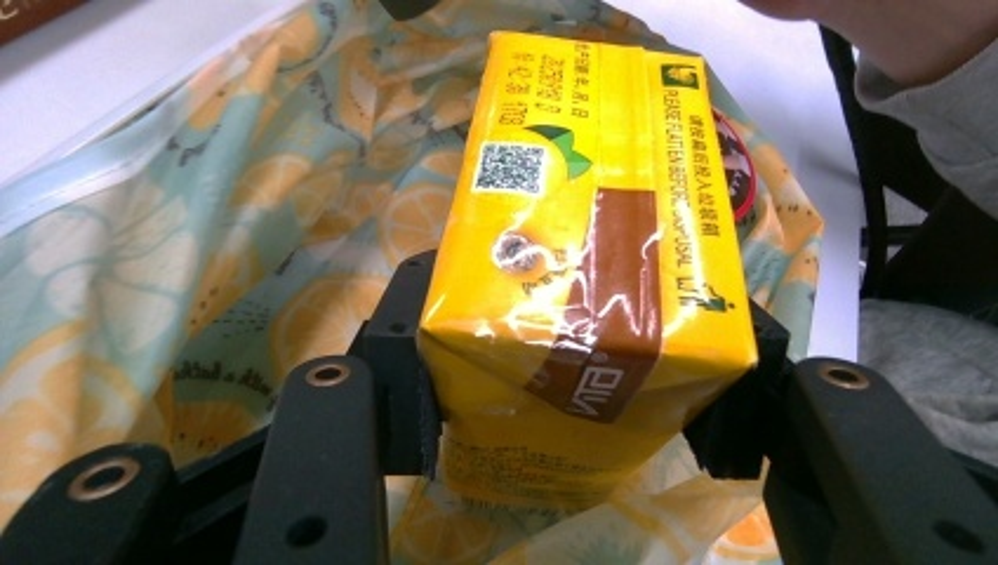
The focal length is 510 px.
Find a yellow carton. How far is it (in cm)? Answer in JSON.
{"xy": [587, 340], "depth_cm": 6.8}
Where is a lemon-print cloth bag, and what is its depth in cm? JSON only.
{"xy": [205, 241], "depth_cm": 10.3}
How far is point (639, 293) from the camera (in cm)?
7.2
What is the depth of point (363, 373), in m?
0.072
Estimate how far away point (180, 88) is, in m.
0.111
